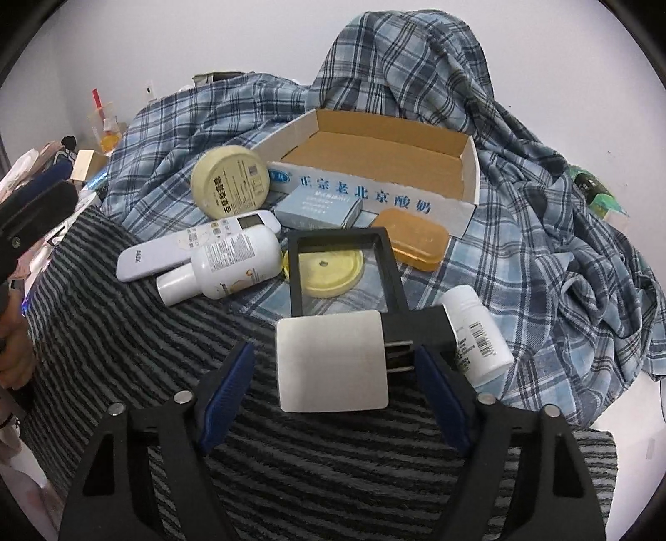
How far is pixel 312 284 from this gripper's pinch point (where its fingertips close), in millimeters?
58

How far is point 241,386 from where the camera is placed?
0.284ft

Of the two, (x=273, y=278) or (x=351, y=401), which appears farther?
(x=273, y=278)

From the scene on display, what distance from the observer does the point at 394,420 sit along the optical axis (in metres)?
0.109

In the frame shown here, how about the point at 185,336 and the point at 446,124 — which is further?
the point at 446,124

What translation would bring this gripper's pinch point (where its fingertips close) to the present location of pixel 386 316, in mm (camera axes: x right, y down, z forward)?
(28, -16, 4)

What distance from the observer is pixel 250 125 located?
36.0 cm

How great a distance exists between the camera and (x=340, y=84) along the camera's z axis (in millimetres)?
297

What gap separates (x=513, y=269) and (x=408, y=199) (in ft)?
0.364

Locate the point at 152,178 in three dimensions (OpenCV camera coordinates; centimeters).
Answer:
(-25.5, -14.2, 27.9)

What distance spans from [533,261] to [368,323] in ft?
0.535

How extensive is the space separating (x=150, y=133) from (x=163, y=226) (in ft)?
0.854

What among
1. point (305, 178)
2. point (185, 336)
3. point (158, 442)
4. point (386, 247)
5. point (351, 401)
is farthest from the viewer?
point (305, 178)

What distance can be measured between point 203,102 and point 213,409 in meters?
0.508

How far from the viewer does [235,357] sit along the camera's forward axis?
0.091m

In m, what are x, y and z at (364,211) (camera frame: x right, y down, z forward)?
(0.031, -0.063, 0.235)

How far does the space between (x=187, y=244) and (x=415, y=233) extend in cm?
17.9

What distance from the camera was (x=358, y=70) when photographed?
0.275m

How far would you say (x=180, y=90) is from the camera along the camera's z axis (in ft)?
1.206

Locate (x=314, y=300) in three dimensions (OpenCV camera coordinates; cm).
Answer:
(-1.2, 1.6, 17.6)

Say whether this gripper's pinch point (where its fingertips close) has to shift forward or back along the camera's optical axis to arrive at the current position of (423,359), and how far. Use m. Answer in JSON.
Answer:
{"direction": "back", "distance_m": 0.028}

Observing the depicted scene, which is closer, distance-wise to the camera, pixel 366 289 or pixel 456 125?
pixel 366 289

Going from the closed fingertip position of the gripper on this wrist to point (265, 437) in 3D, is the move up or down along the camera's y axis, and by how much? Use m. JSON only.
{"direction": "down", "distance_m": 0.038}

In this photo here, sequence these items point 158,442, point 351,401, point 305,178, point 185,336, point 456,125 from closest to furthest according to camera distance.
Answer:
point 158,442
point 351,401
point 185,336
point 305,178
point 456,125

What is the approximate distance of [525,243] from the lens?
183 mm

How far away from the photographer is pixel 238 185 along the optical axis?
7.98 inches

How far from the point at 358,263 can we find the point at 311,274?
0.034 metres
